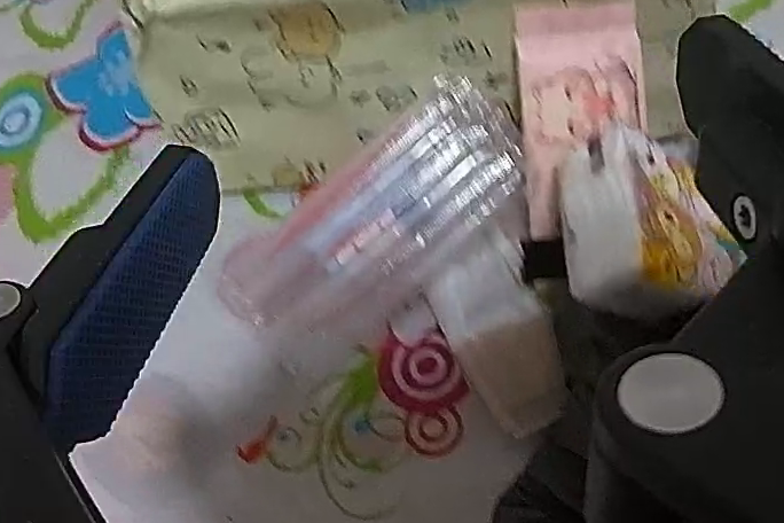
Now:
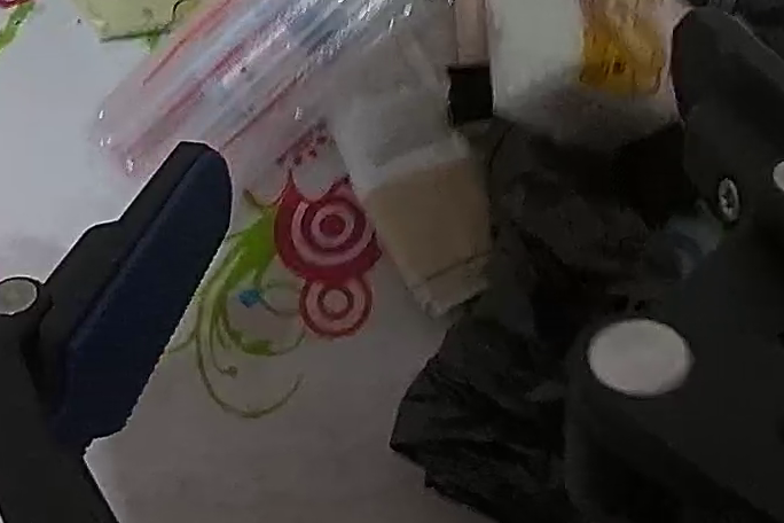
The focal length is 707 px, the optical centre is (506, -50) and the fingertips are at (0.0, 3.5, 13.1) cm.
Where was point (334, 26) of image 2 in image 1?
[432, 215]
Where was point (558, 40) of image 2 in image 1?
[623, 250]
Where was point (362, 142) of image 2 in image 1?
[455, 306]
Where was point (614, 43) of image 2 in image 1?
[665, 247]
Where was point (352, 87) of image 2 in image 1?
[446, 262]
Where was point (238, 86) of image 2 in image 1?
[352, 262]
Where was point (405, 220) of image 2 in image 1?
[490, 365]
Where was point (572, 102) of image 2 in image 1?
[631, 292]
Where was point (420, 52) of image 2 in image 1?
[500, 231]
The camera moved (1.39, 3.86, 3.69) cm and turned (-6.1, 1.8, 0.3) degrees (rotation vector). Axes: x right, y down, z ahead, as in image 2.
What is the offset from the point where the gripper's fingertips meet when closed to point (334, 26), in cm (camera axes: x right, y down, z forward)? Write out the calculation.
Same point in image 1: (432, 215)
Lens distortion: too large to triangulate
Depth by eye: about 17.0 cm
Right of the camera = (x - centre x) * depth / focal length = (334 - 506) * 17.0 / 707 = -4.1 cm
Down from the camera = (y - centre y) * depth / focal length = (26 - (-50)) * 17.0 / 707 = 1.8 cm
From the fingertips = (right, down, depth) - fingertips = (-4.1, 1.8, 17.0) - (0.0, 3.5, 13.1) = (-4.1, -1.7, 3.9) cm
Would closing now pinch that exact spot? no
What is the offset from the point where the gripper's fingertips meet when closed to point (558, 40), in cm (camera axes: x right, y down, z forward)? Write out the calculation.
Same point in image 1: (623, 250)
Lens distortion: too large to triangulate
Depth by eye: about 13.2 cm
Right of the camera = (x - centre x) * depth / focal length = (558 - 506) * 13.2 / 707 = 1.0 cm
Down from the camera = (y - centre y) * depth / focal length = (40 - (-50)) * 13.2 / 707 = 1.7 cm
From the fingertips = (right, down, depth) - fingertips = (1.0, 1.7, 13.2) - (0.0, 3.5, 13.1) = (1.0, -1.8, 0.1) cm
Would closing now pinch that exact spot? maybe
